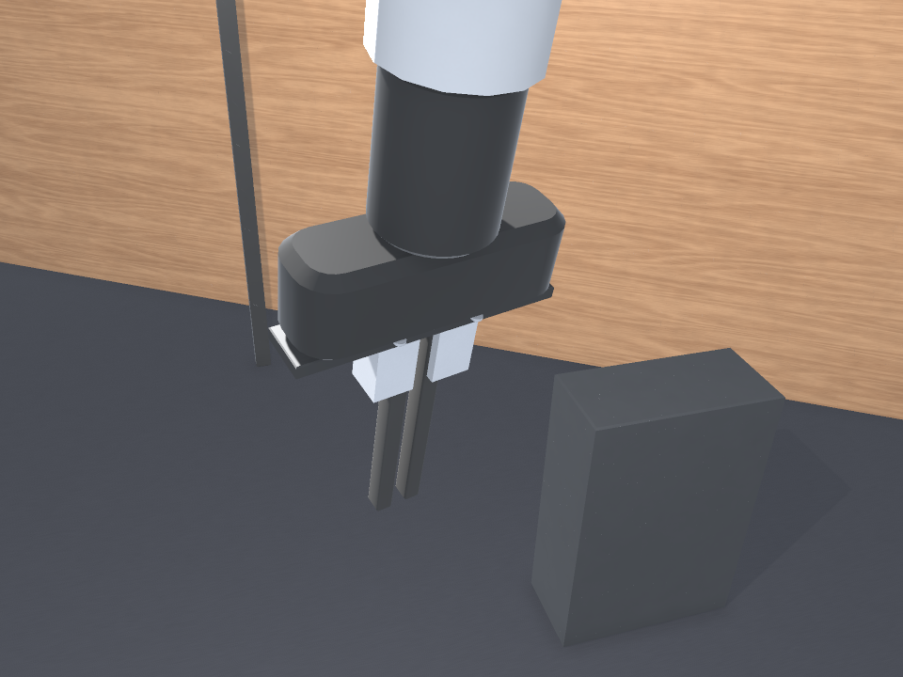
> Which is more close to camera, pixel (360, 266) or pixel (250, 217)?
pixel (360, 266)
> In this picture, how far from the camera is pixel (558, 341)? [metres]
2.92
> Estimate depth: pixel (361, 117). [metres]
2.71
